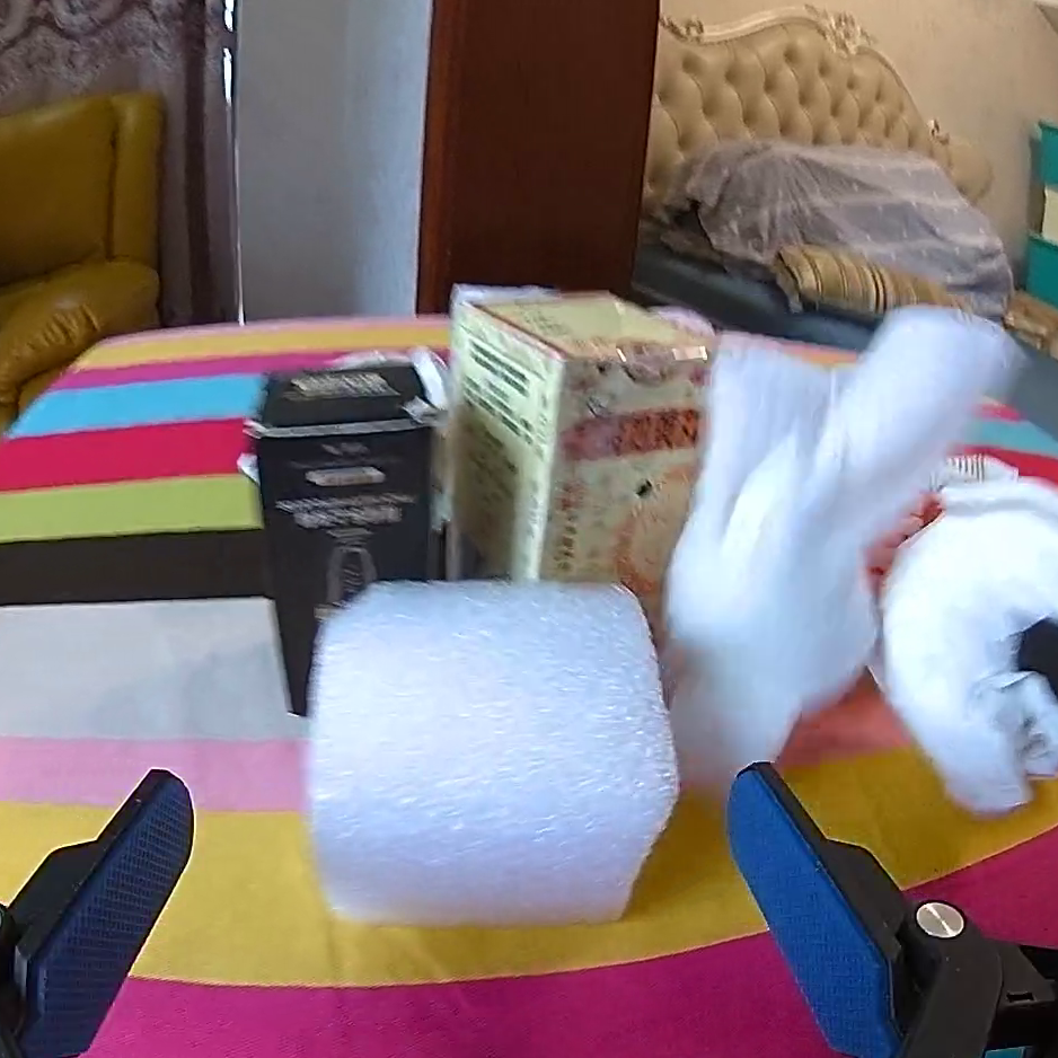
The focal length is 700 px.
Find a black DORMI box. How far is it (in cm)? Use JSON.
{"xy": [343, 442], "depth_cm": 14.0}
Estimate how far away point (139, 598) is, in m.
0.22
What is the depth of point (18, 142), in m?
1.00
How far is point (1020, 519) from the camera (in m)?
0.12
